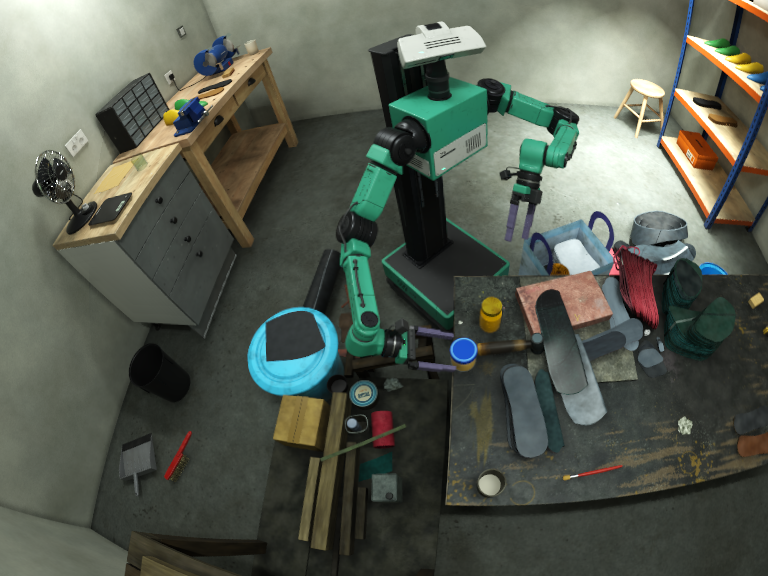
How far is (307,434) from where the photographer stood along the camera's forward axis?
1177 millimetres

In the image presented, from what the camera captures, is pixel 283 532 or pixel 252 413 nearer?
pixel 283 532

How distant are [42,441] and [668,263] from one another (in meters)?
3.172

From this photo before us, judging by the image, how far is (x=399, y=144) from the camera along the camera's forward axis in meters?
0.903

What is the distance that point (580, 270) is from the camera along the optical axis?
154.4cm

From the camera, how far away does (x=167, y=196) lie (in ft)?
5.066

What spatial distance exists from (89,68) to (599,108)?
371.8cm

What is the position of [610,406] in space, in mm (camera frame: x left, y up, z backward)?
(-584, -306, -814)

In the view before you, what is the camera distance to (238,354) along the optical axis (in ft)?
5.998

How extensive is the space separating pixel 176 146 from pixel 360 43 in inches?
70.81

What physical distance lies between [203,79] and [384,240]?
175.3 centimetres

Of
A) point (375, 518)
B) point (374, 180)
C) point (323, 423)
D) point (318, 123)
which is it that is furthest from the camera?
point (318, 123)

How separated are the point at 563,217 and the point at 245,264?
1919 mm

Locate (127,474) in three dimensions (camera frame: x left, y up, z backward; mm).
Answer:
(1363, -991, -1496)

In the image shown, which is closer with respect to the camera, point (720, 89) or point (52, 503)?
point (52, 503)

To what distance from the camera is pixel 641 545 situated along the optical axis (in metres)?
0.973

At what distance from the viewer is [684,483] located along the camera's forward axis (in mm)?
641

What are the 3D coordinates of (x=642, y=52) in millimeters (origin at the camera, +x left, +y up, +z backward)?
(-2105, 1918, -2118)

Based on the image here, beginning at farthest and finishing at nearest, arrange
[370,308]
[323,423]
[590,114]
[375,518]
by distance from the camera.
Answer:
[590,114] → [323,423] → [375,518] → [370,308]

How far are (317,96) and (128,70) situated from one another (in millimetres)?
1679

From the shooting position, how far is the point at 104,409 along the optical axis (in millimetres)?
1619

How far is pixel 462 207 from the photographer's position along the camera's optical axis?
7.044 ft

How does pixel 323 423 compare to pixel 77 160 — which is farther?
pixel 77 160
